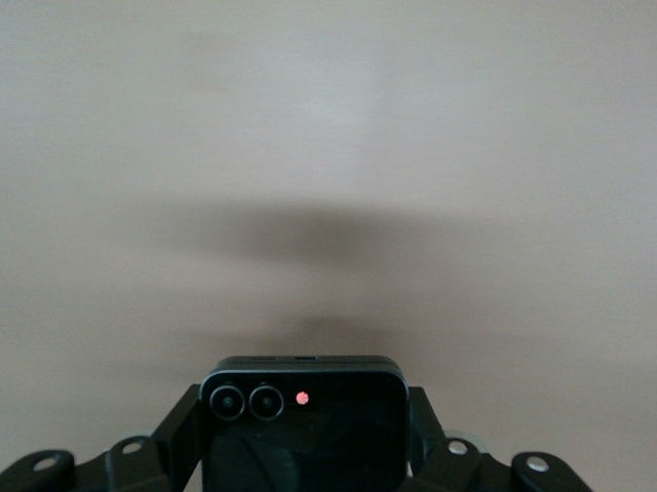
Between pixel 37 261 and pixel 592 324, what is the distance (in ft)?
1.118

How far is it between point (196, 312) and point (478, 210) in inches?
7.05

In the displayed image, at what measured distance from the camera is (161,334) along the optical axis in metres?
0.249

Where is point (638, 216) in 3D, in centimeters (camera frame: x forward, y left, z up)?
(22.6, -17.5, 1.9)

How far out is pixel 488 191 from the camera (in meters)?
0.225

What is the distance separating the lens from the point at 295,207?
23.0 cm

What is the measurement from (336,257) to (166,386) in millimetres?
140

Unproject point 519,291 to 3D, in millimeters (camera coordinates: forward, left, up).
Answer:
(237, -113, -25)

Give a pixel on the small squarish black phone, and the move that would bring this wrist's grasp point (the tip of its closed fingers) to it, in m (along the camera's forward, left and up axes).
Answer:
[330, 436], offset (-0.031, -0.010, 0.000)

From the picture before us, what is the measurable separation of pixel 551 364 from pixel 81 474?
0.249m

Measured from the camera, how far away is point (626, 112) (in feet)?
0.701

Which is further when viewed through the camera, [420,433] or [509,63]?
[509,63]

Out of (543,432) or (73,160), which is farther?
(543,432)

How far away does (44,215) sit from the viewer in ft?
0.769

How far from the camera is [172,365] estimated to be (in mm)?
253

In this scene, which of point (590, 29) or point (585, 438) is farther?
point (585, 438)

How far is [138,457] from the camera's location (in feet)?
0.346

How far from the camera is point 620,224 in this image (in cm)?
22.7
